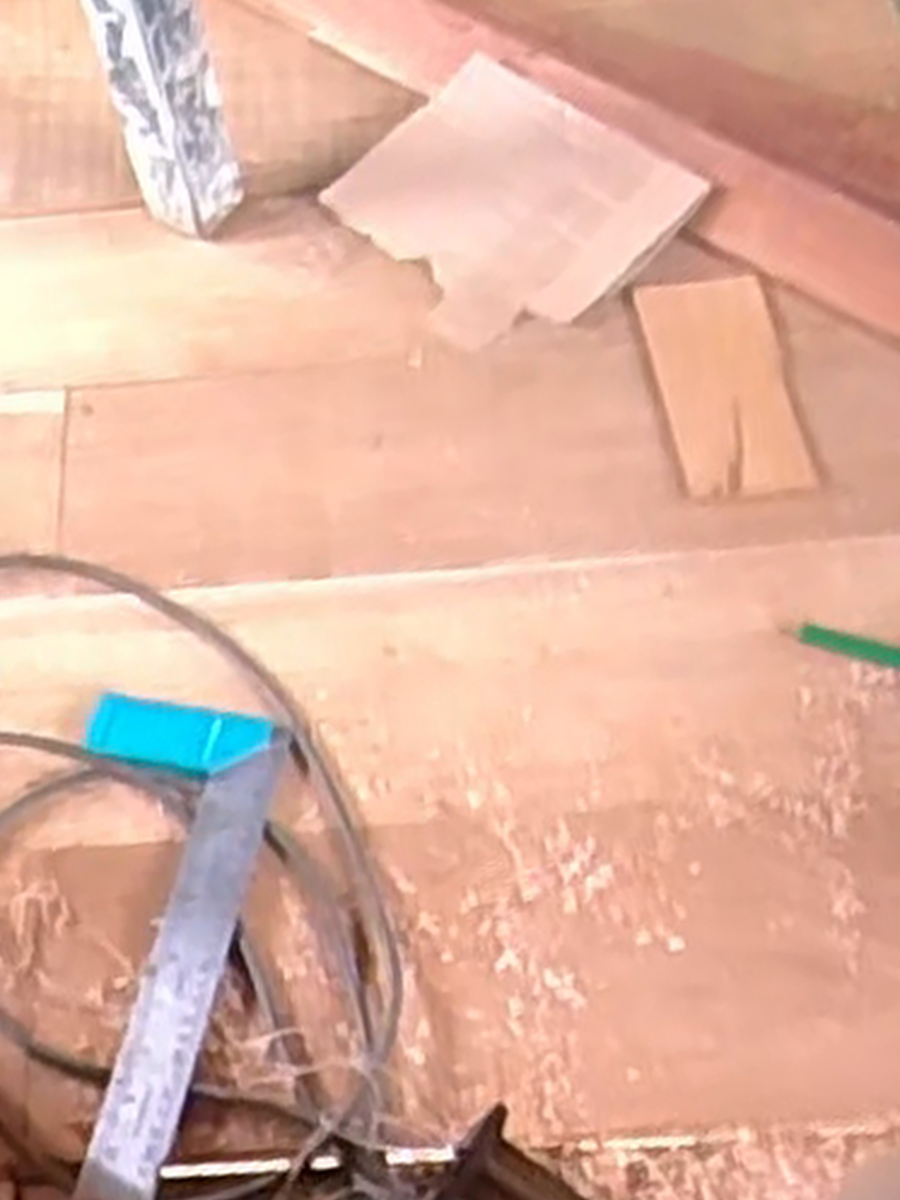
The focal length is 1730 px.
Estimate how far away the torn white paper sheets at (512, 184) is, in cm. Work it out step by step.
Endpoints: (435, 331), (642, 143)
Real span ~ 18.9 cm
Span in pixels = sqrt((642 - 435)**2 + (331 - 143)**2) = 280 px
Depth = focal length * real span / span in pixels = 1730 * 18.9 / 280 = 116.8 cm
